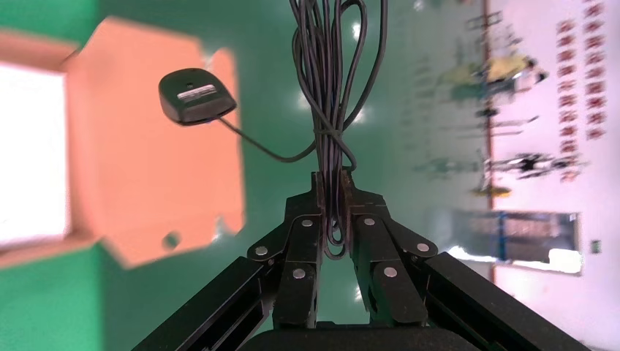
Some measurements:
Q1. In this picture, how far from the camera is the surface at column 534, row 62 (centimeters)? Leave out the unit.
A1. 331.7

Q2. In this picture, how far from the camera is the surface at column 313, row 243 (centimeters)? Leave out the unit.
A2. 10.4

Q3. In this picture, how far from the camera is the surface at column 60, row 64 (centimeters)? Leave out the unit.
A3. 40.1

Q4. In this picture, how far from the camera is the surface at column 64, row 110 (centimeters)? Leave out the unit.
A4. 40.6

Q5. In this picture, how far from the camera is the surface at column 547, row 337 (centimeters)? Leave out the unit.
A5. 6.9

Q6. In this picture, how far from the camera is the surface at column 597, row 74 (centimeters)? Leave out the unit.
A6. 305.9

